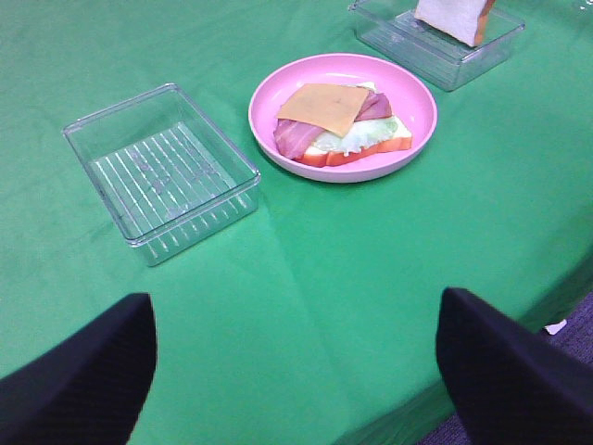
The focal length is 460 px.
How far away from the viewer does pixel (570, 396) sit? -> 7.1 cm
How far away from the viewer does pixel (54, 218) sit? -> 46.3 cm
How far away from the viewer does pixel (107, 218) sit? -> 46.1 cm
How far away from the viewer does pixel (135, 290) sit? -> 40.6 cm
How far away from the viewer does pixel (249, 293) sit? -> 40.0 cm
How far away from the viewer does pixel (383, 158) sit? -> 49.2 cm
